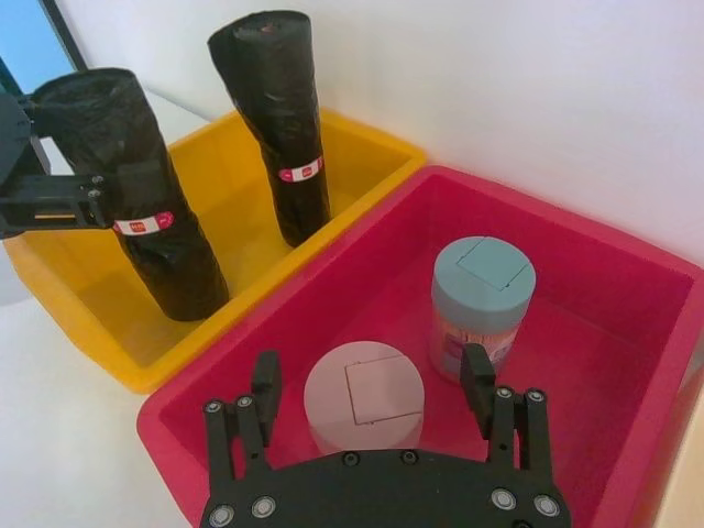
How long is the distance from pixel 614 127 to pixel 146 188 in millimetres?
251

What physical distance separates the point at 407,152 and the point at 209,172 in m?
0.174

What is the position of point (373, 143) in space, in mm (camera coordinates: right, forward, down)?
(15, 333, -93)

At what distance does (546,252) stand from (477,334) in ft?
0.304

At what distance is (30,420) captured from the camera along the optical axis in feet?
0.873

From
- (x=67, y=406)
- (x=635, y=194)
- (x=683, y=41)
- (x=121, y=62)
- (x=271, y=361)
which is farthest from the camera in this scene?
(x=121, y=62)

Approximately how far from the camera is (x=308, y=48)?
0.252m

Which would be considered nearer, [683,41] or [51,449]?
[683,41]

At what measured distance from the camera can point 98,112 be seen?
19.4cm

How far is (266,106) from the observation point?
0.838ft

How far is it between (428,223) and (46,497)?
28.8 cm

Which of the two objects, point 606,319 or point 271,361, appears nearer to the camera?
point 271,361

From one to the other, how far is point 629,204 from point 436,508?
22.7 cm

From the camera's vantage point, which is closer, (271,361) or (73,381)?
(271,361)

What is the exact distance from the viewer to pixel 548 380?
256 millimetres

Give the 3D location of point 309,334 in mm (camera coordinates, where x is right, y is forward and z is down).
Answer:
(-27, 262, 43)

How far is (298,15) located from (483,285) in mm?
186

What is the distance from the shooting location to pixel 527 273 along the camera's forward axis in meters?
0.209

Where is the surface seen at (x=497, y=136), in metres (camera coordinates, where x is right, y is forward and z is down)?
(0.094, 0.282, -0.083)

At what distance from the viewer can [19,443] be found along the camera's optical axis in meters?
0.257

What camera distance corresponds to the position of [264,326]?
0.223 meters

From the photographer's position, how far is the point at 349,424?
0.542ft

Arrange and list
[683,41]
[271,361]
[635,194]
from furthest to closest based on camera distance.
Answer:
[635,194], [683,41], [271,361]
